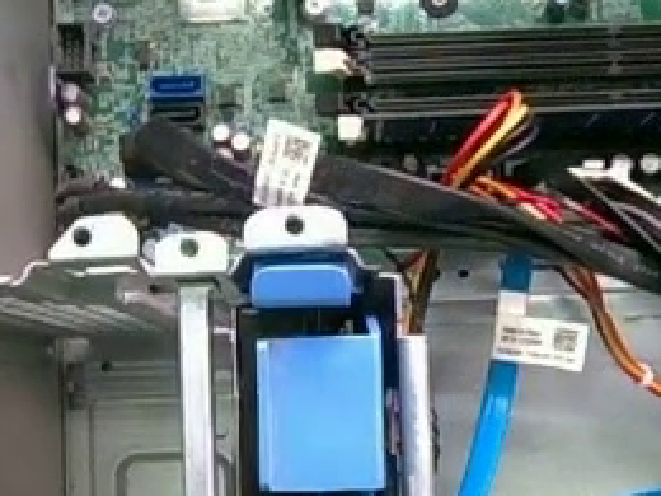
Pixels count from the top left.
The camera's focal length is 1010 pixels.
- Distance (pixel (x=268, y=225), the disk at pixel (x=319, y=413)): 33 millimeters.
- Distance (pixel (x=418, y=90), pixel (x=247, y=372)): 167 millimeters.
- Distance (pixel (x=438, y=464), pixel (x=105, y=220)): 180 millimeters.
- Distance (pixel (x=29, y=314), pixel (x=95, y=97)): 99 millimeters.
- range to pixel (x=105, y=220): 171 millimeters.
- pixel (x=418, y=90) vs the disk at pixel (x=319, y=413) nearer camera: The disk at pixel (x=319, y=413).
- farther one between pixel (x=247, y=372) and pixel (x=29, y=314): Pixel (x=29, y=314).
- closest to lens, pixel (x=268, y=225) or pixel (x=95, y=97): Pixel (x=268, y=225).
